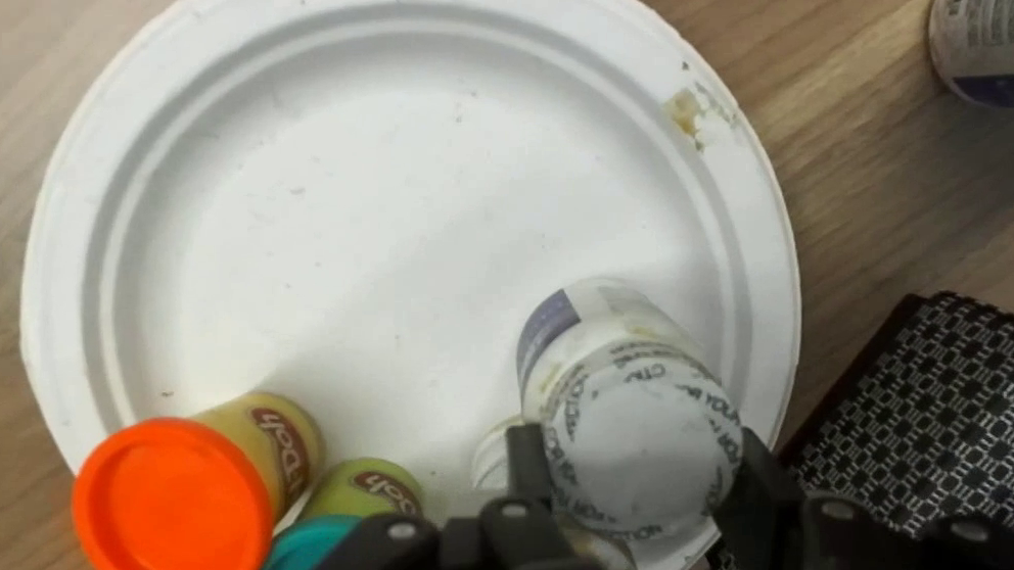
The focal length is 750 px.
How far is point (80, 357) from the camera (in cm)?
21.1
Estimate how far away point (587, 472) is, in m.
0.15
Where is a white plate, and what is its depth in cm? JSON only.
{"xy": [350, 170], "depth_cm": 21.3}
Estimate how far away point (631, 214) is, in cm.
21.8
